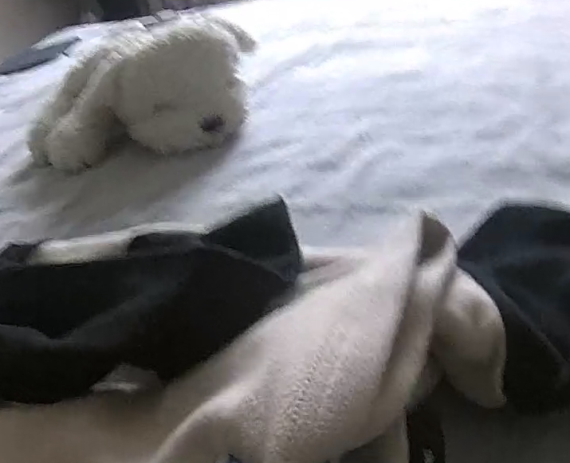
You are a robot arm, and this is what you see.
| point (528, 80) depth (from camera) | 565 millimetres. |
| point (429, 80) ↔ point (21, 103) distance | 779 millimetres. |
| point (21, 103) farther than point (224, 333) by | 810 millimetres. |
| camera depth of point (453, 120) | 495 millimetres. |
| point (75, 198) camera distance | 511 millimetres. |
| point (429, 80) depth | 605 millimetres. |
